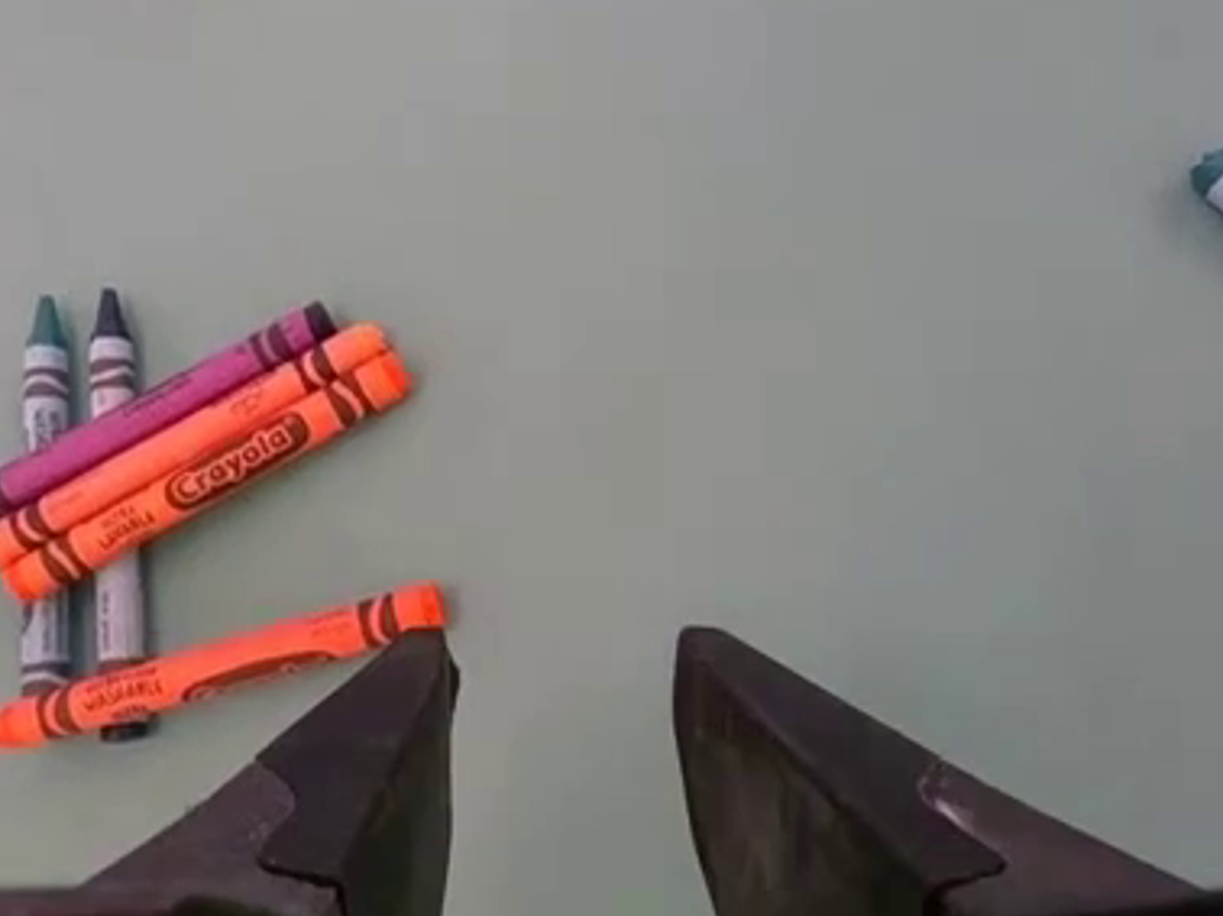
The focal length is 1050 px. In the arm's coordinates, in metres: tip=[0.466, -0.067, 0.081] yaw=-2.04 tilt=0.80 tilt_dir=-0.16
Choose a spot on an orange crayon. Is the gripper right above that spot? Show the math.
Orange crayon: at (198, 668)
Where the gripper would land: (650, 767)
Gap right in the image ~ -0.075 m
Gap up in the image ~ 0.018 m
Image right, in the arm's axes = (cos(yaw), sin(yaw)) = (cos(-2.04), sin(-2.04)) = (-0.452, -0.892)
Image up, in the arm's axes = (-sin(yaw), cos(yaw)) = (0.892, -0.452)
Move = gap right * image right + gap up * image up = -0.075 * (-0.452, -0.892) + 0.018 * (0.892, -0.452) = (0.050, 0.059) m
Goal = tip + move = (0.466, -0.067) + (0.050, 0.059) = (0.516, -0.008) m
Distance to move = sqrt(0.050**2 + 0.059**2) = 0.077 m
Lined up (within 0.02 m)? 0.077 >= 0.02, so no
